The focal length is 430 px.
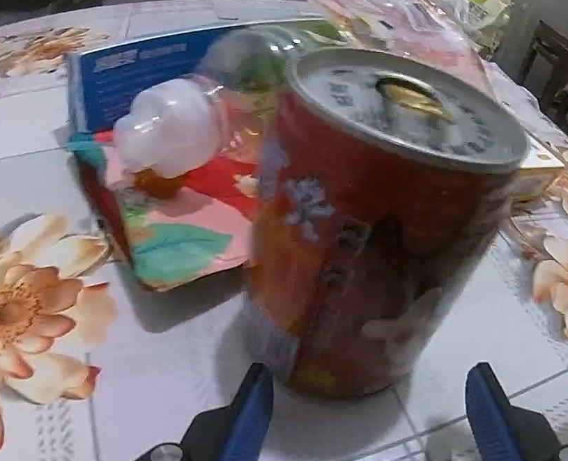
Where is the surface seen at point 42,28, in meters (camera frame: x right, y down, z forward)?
(-0.297, -0.242, 0.413)

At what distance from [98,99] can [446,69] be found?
0.198 meters

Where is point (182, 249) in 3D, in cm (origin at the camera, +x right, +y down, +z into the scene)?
(-3.8, 0.7, 15.8)

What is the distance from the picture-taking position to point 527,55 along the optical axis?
1.430 m

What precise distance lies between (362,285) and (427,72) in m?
0.063

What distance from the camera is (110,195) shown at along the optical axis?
170 millimetres

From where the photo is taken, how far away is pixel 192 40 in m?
0.236

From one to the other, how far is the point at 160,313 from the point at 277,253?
0.067 meters

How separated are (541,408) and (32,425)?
0.184m

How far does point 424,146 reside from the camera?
0.255 feet

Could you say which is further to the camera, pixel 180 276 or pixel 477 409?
pixel 180 276

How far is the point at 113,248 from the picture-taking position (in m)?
0.172

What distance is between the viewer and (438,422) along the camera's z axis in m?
0.128

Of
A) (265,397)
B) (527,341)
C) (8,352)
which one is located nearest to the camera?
(265,397)

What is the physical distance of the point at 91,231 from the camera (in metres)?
0.179

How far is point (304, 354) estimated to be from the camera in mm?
119

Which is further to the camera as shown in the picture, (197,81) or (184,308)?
(197,81)
